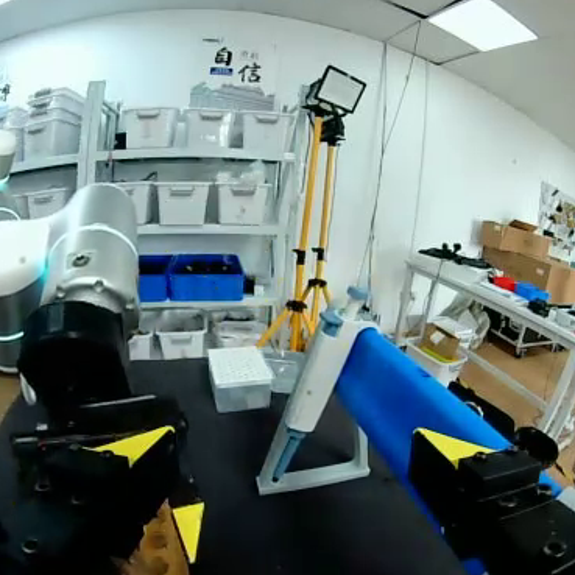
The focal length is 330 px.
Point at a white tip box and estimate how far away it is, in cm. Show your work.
Position in the image: (240, 379)
Edge pixels: (211, 382), (273, 375)
Apparent size = sqrt((273 - 211)^2 + (382 - 375)^2) = 62 px
Actual size: about 11.1 cm
Depth = focal length * actual size / apparent size = 330 * 11.1 / 62 = 59.1 cm
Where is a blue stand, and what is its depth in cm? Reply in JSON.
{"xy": [352, 471], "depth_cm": 43.7}
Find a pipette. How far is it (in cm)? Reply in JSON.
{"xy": [313, 391], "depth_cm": 29.2}
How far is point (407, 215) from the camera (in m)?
2.615
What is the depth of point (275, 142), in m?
1.619
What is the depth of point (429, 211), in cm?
266.5
